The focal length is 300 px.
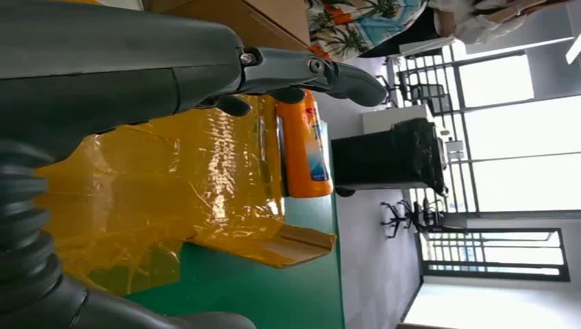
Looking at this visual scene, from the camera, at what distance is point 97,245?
211mm

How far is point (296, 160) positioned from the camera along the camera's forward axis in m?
0.495

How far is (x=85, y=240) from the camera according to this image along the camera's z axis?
0.205 meters

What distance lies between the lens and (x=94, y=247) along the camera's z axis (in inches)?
8.25

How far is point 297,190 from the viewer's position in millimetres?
494

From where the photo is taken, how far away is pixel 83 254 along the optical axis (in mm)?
203

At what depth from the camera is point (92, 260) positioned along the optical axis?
0.680ft
